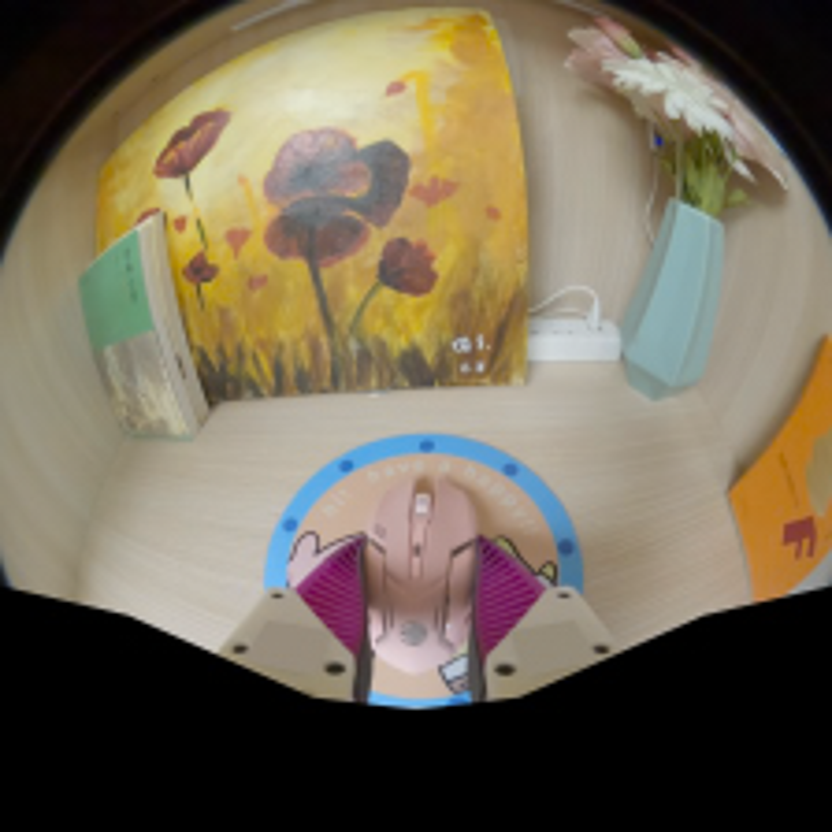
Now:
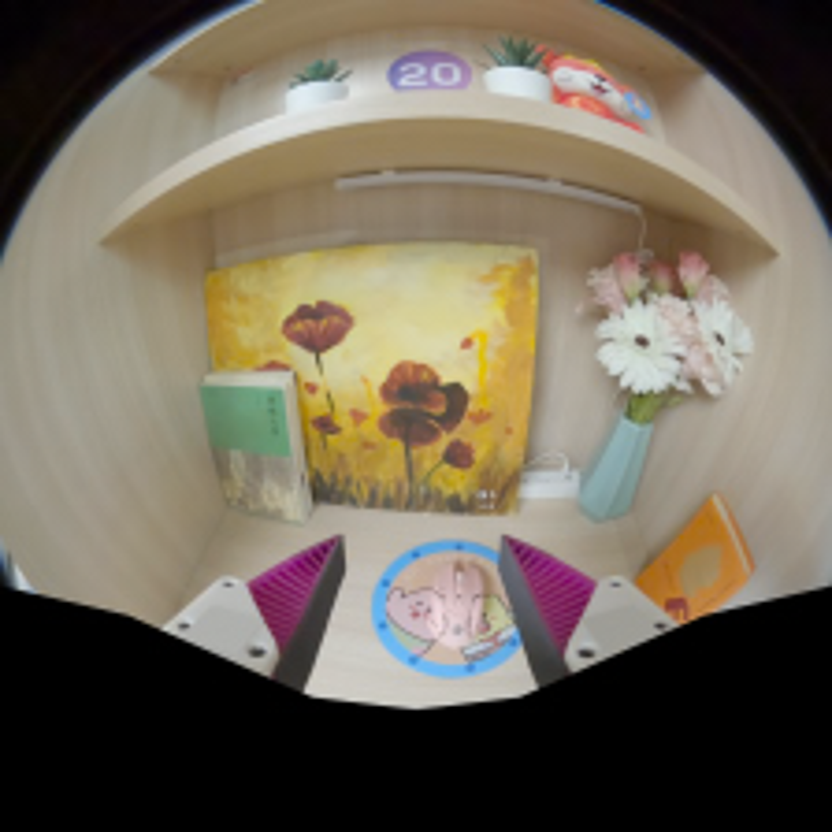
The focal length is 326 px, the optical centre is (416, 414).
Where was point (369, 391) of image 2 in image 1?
[249, 194]
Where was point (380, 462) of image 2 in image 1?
[278, 307]
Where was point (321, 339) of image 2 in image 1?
[191, 156]
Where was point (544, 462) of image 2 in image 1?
[559, 305]
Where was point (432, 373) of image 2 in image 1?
[342, 136]
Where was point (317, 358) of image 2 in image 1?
[187, 181]
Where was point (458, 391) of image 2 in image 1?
[389, 155]
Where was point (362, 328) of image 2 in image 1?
[239, 119]
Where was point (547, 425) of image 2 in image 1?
[558, 242]
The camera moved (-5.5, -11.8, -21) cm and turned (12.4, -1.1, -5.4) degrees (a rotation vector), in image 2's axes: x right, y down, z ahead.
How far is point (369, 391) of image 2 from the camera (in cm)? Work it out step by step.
Same point in image 1: (249, 194)
Lens distortion: too large to triangulate
Depth ≈ 44.3 cm
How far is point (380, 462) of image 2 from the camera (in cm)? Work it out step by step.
Same point in image 1: (278, 307)
Lens distortion: too large to triangulate
Depth ≈ 48.2 cm
